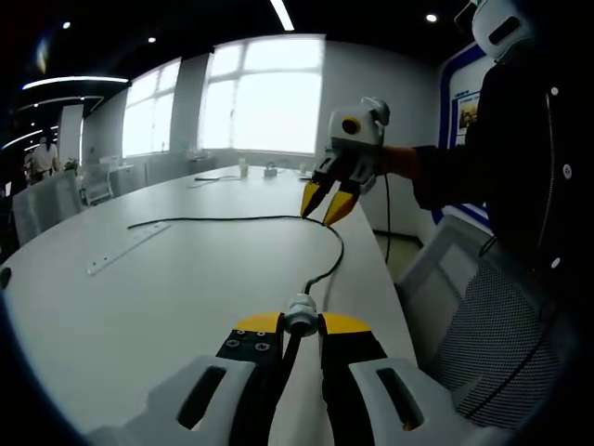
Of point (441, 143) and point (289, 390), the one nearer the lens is point (289, 390).
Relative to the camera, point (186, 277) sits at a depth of 30 centimetres.
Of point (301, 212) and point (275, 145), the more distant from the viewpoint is point (275, 145).
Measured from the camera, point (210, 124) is 237 centimetres away.
